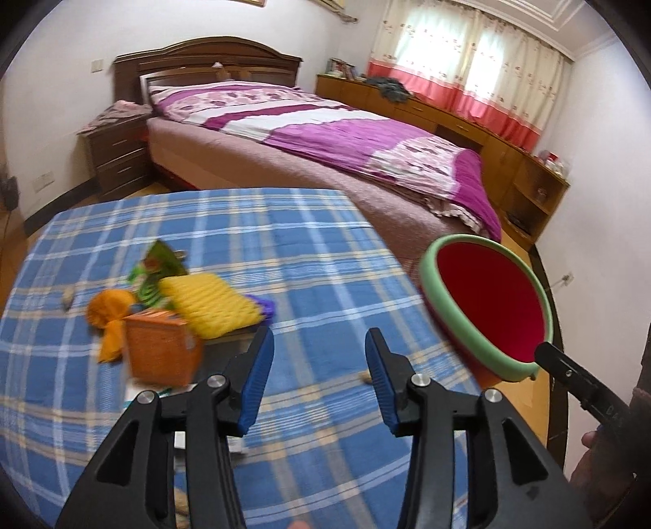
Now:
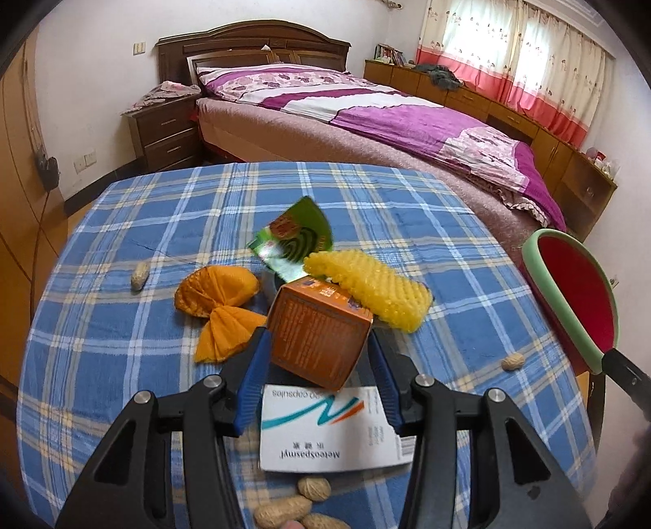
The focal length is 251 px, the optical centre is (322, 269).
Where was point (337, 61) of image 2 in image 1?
[288, 77]
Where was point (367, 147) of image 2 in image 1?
[295, 166]
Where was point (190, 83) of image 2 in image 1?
[142, 102]
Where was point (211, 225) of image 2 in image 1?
[121, 254]
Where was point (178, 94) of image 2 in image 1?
[130, 114]
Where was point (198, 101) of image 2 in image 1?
[148, 121]
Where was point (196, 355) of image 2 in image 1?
[99, 356]
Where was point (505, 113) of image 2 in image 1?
[454, 122]
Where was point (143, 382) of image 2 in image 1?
[67, 377]
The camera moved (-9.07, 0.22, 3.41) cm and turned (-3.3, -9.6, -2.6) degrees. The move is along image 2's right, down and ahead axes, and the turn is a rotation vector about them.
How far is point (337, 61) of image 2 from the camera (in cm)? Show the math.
Match in image 1: (288, 77)
Lens distortion: too large to triangulate
Estimated depth ≈ 205.5 cm
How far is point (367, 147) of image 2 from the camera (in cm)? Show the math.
Match in image 1: (295, 166)
Lens distortion: too large to triangulate
Estimated depth ≈ 74.1 cm
